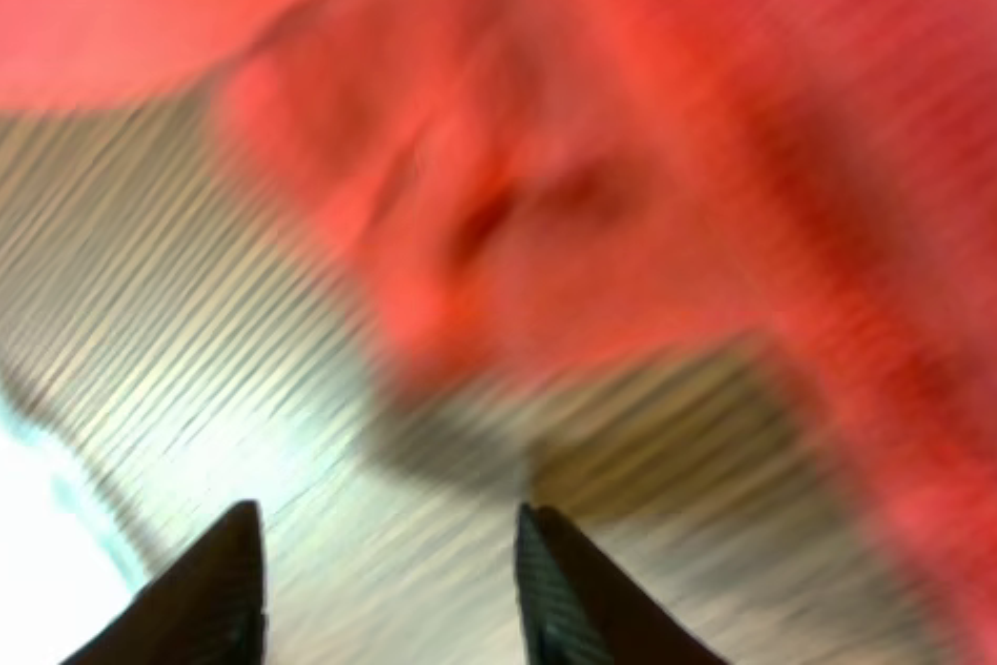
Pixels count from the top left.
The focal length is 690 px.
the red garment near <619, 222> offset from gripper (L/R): 2.7 cm right
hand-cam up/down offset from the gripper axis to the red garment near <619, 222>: 4.2 cm up
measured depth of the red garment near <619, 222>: 8.7 cm
